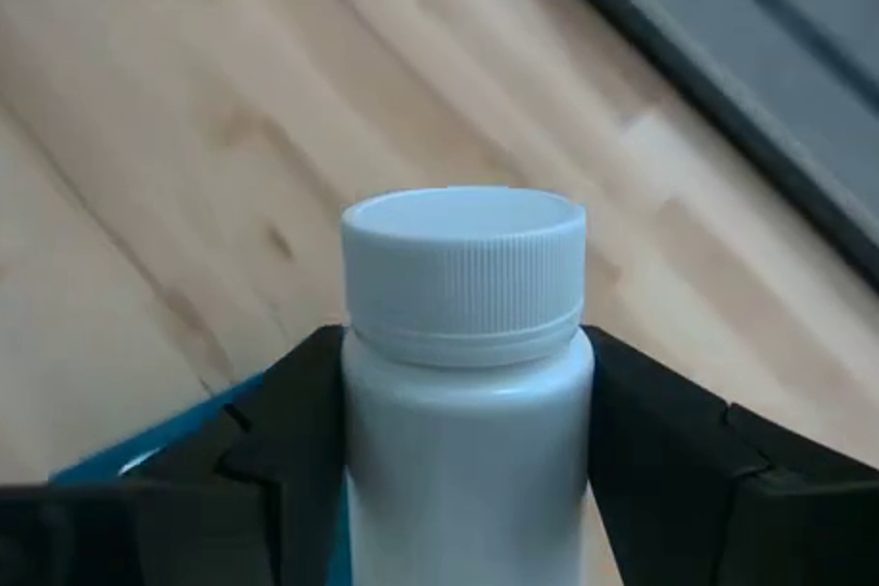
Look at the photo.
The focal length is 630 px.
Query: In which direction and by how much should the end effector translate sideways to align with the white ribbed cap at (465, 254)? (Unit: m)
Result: left by 0.004
